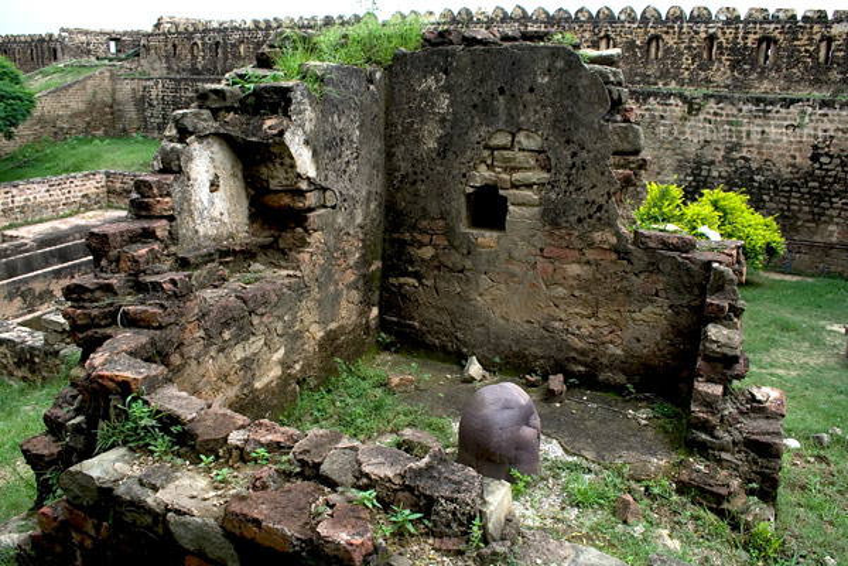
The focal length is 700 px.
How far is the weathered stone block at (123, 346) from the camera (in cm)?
365.6
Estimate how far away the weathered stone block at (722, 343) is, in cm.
482.0
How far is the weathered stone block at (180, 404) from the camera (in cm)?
331.2
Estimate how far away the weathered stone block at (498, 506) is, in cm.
270.3
